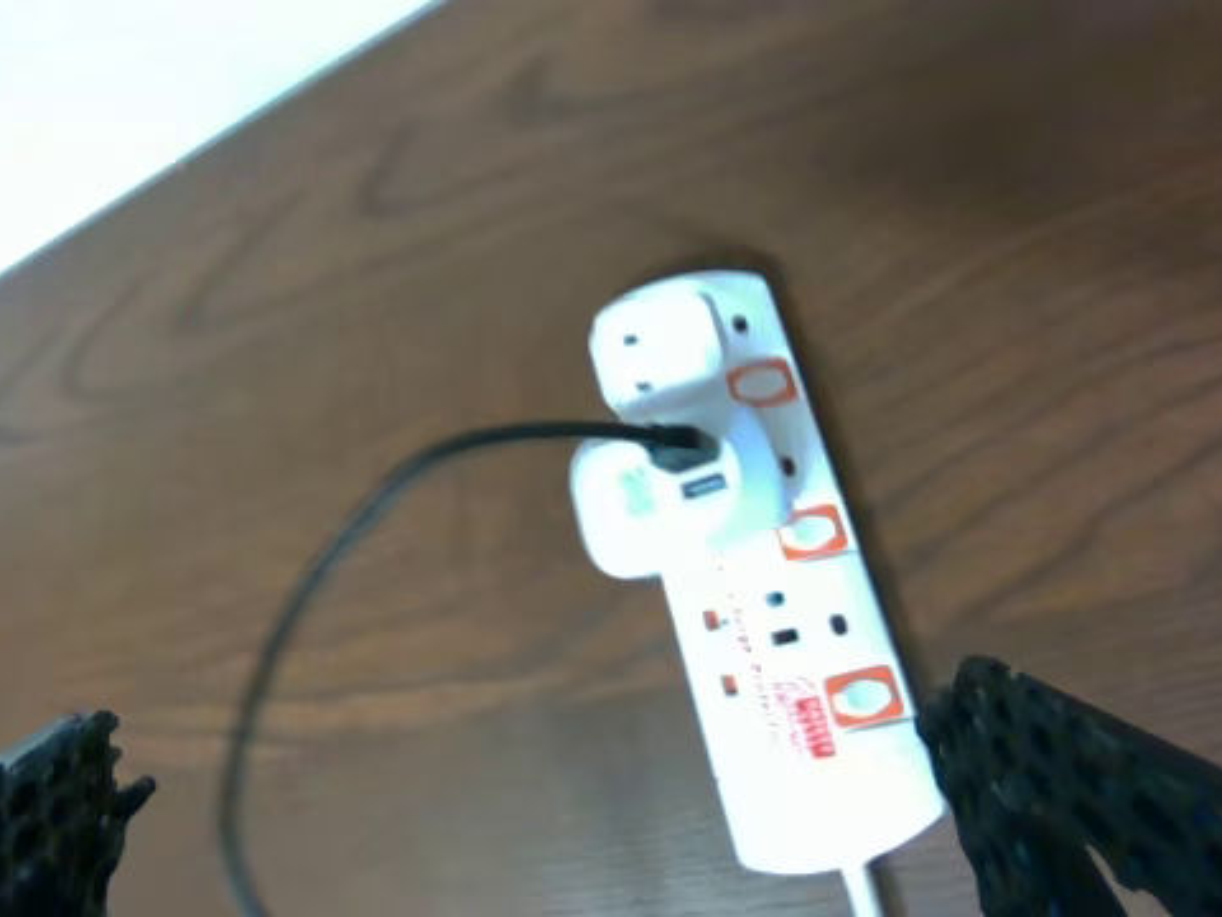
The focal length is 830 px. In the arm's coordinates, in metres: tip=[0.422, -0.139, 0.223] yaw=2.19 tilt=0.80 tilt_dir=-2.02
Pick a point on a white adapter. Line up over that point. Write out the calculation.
White adapter: pixel (731, 526)
Going straight down, the gripper lands at: (774, 699)
Gap right in the picture ≈ -0.004 m
Gap up in the picture ≈ 0.053 m
Picture right, in the arm's axes = (cos(yaw), sin(yaw)) = (cos(2.19), sin(2.19)) = (-0.580, 0.814)
Picture up, in the arm's axes = (-sin(yaw), cos(yaw)) = (-0.814, -0.580)
Move = gap right × picture right + gap up × picture up = -0.004 × (-0.580, 0.814) + 0.053 × (-0.814, -0.580) = (-0.041, -0.034) m
Target = tip + move = (0.422, -0.139) + (-0.041, -0.034) = (0.381, -0.173) m
Length of the move = √((-0.041)² + (-0.034)²) = 0.053 m
Lined up before the move (within 0.02 m)? 0.053 ≥ 0.02, so no
